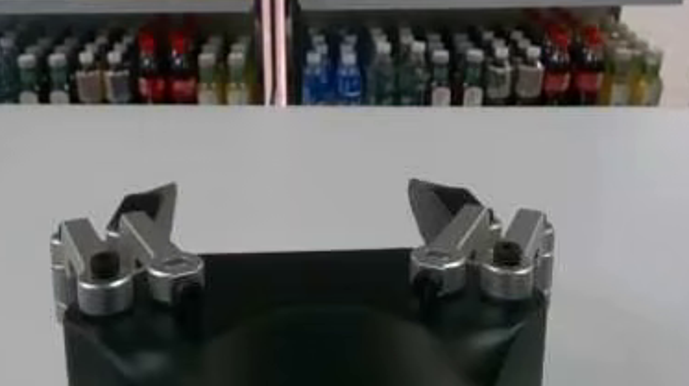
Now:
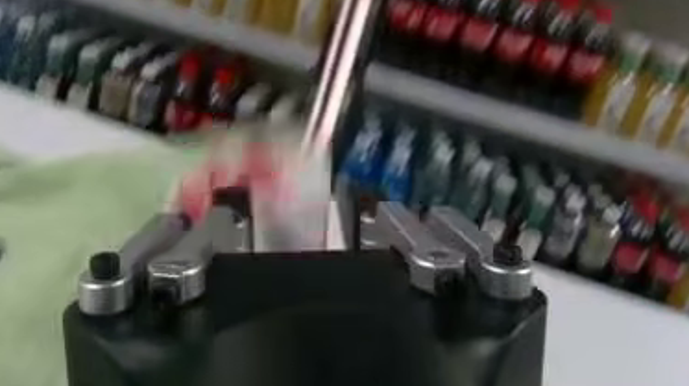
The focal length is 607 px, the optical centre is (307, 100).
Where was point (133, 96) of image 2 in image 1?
[108, 83]
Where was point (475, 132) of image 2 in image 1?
[405, 19]
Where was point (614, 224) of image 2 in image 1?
[536, 60]
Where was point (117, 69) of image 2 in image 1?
[85, 64]
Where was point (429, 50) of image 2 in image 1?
out of view
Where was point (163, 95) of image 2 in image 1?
[132, 73]
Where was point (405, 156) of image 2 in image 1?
[352, 59]
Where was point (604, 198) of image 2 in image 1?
[525, 40]
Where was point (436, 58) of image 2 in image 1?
out of view
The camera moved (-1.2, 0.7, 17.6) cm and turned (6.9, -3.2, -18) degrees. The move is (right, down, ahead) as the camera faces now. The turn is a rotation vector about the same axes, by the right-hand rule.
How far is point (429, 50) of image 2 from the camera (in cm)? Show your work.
Same point in image 1: out of view, so can't triangulate
Estimated depth ≈ 119.8 cm
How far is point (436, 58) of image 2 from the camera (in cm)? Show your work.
Same point in image 1: out of view, so can't triangulate
Estimated depth ≈ 119.9 cm
